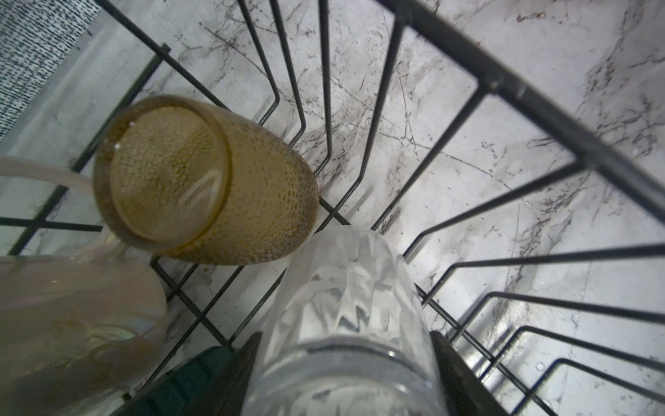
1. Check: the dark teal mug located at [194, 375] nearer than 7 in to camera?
yes
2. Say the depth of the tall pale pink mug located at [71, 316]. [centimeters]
~10.7 cm
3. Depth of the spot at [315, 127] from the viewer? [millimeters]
~164 mm
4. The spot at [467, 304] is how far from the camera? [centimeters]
~15.1 cm
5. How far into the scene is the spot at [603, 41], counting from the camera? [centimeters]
~14.8 cm
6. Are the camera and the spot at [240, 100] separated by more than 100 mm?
yes
